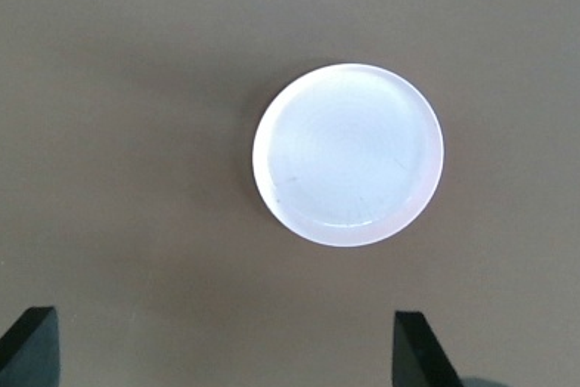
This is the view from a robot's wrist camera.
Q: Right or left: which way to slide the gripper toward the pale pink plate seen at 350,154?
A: right
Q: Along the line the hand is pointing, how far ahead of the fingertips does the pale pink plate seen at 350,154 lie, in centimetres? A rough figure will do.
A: 40
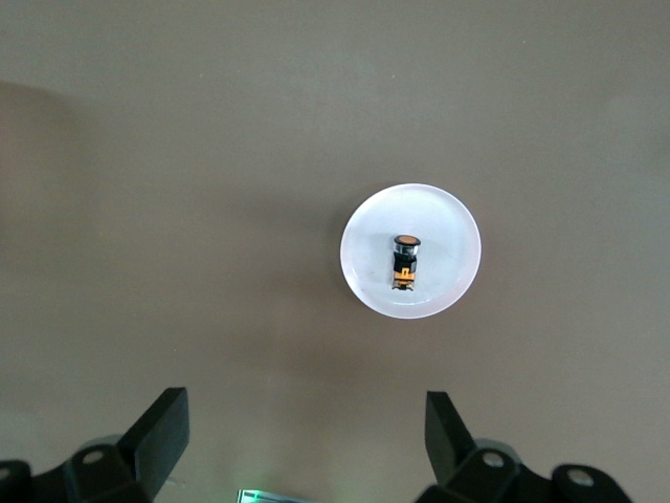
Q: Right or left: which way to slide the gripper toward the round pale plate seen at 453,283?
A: right
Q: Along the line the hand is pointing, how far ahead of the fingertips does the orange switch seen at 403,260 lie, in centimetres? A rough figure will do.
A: 36
